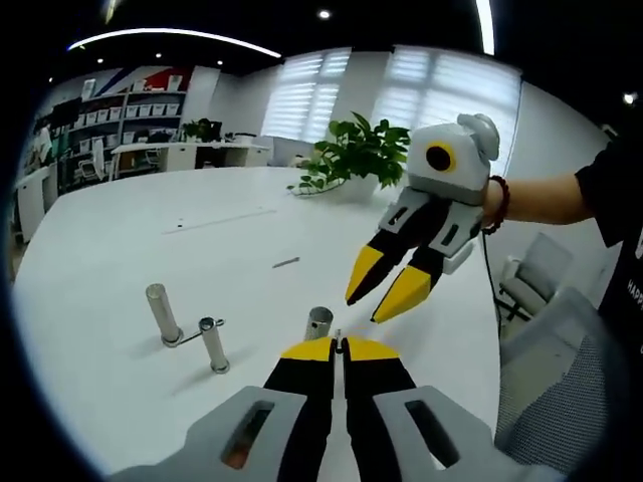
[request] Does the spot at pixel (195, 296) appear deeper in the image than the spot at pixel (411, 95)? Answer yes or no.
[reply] no
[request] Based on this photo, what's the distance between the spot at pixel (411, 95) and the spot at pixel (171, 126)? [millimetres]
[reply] 4825 mm
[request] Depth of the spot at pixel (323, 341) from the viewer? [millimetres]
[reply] 101 mm
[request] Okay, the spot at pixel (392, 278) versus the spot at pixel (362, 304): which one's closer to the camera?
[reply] the spot at pixel (362, 304)
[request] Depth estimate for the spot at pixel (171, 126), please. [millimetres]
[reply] 3163 mm
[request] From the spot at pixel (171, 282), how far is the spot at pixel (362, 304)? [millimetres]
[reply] 267 mm
